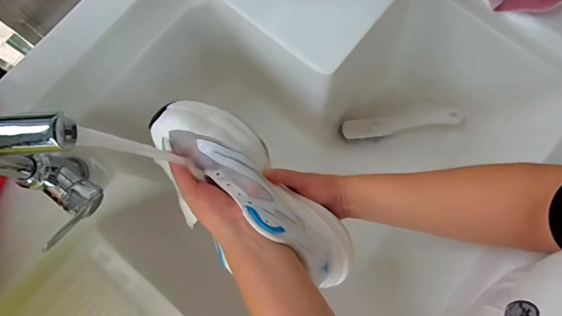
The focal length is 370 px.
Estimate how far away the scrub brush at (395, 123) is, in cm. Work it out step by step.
Opposite edges: (341, 131), (463, 116)
Real size parallel to the image plane: about 21.9 cm
Size in pixels = sqrt((463 - 341)^2 + (131 - 116)^2) = 123 px
Depth = focal length * real size / size in pixels = 370 * 21.9 / 123 = 65.9 cm
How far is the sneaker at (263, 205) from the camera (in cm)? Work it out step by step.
Opposite edges: (163, 106), (349, 267)
Real size parallel to the image plane: about 27.2 cm
Size in pixels = sqrt((349 - 163)^2 + (267 - 106)^2) = 246 px
Depth = focal length * real size / size in pixels = 370 * 27.2 / 246 = 40.9 cm
